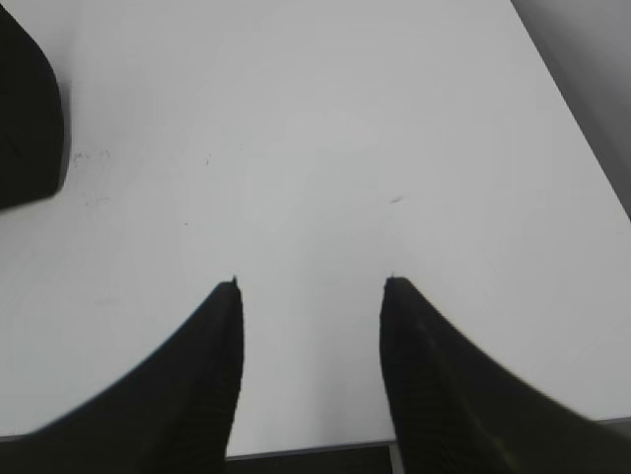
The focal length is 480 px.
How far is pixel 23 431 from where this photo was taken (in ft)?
0.968

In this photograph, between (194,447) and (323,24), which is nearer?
(194,447)

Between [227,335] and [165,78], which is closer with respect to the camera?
[227,335]

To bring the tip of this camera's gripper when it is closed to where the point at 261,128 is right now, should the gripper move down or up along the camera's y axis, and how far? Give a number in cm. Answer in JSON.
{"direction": "up", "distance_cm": 10.0}

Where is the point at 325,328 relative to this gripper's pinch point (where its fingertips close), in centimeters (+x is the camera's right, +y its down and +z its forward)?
(0.6, 4.4, 18.8)

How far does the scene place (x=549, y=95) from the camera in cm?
40.0

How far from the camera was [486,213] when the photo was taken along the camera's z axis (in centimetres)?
34.1

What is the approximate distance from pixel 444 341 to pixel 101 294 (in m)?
0.307

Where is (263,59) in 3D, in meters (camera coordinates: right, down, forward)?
(-0.050, -0.147, 0.448)

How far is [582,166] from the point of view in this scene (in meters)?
0.359

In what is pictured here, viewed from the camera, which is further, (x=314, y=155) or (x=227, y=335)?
(x=314, y=155)

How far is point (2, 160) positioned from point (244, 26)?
248mm

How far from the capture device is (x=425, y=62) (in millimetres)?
428

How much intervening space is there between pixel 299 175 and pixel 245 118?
79mm

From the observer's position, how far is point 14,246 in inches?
14.41

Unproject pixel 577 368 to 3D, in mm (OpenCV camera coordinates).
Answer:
(150, 86, 282)

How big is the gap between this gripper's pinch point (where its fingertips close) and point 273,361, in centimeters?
19.1

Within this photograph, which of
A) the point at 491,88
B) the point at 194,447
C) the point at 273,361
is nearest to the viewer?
the point at 194,447

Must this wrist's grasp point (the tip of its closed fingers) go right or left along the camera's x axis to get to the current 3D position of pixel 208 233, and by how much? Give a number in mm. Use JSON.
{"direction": "left", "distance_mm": 79}

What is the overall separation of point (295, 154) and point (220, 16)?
202 mm

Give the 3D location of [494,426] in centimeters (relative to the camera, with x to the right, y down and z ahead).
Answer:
(2.3, 2.7, 6.4)

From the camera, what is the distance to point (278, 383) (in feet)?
0.961

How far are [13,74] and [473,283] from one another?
0.351 meters

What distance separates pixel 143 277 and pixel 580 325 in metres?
0.287

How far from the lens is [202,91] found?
17.03 inches

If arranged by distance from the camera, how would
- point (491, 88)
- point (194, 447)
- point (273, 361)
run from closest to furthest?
point (194, 447)
point (273, 361)
point (491, 88)

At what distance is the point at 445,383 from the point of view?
7.6 cm
